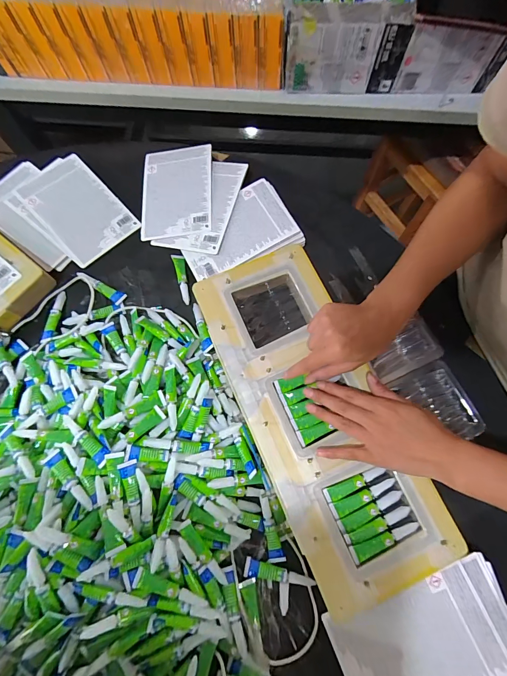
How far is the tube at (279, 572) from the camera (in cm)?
38.1
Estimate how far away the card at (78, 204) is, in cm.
52.6
